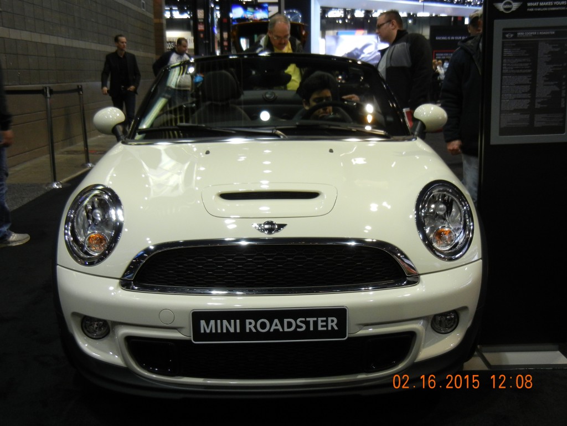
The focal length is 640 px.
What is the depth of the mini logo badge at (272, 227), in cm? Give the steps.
Endpoints: (254, 226), (285, 226)
Real size: about 10.9 cm
Size in the image = 285 - 254 = 31 px
Distance from the camera = focal length * real size / size in the image = 640 * 10.9 / 31 = 225.0 cm
